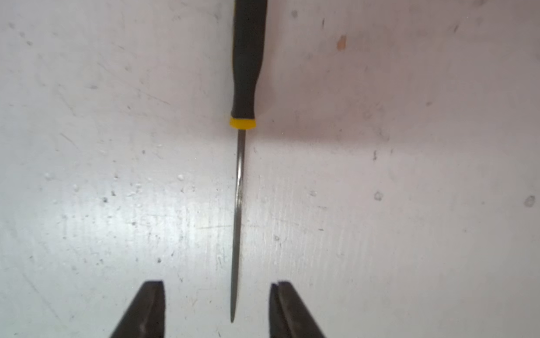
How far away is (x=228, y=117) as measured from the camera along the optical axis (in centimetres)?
14.9

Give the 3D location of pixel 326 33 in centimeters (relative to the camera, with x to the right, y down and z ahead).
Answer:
(2.7, -6.2, 14.3)

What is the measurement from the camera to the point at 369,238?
180mm

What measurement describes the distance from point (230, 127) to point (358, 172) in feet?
0.236

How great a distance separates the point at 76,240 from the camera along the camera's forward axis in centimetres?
16.1

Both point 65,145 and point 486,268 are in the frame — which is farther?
point 486,268

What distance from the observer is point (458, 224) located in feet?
0.602

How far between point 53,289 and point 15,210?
51 mm

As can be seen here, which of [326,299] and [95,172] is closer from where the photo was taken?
[95,172]

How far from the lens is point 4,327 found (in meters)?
0.174

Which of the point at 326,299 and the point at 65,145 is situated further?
the point at 326,299

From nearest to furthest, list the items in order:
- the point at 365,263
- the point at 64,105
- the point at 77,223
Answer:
the point at 64,105, the point at 77,223, the point at 365,263

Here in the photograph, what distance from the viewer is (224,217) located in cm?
16.6

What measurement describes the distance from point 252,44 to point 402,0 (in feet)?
0.250

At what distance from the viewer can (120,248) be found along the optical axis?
0.165m

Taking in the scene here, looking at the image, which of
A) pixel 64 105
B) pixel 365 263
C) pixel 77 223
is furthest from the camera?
pixel 365 263

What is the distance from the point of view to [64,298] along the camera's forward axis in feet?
0.563

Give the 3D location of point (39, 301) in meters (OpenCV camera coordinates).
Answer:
(-0.143, 0.076, 0.170)

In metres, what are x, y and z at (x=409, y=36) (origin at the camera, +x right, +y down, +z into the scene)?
(0.066, -0.061, 0.149)

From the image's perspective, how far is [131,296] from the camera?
17.6 centimetres

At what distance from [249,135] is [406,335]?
0.149 m

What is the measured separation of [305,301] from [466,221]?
9.7 centimetres

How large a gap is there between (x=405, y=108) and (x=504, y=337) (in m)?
0.146
